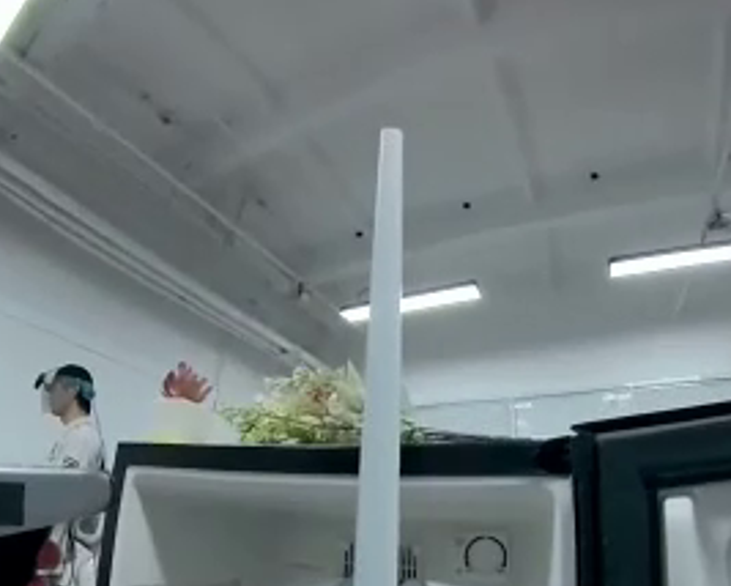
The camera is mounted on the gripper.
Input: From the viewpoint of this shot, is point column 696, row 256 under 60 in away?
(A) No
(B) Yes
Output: A
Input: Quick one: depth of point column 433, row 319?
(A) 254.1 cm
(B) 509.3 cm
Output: B
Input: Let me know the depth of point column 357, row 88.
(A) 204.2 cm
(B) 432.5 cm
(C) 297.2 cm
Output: C
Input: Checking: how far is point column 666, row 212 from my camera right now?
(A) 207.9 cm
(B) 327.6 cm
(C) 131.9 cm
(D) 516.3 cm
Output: B
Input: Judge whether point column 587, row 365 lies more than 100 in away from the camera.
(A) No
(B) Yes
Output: B
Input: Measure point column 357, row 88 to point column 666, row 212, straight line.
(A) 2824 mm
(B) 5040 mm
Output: A
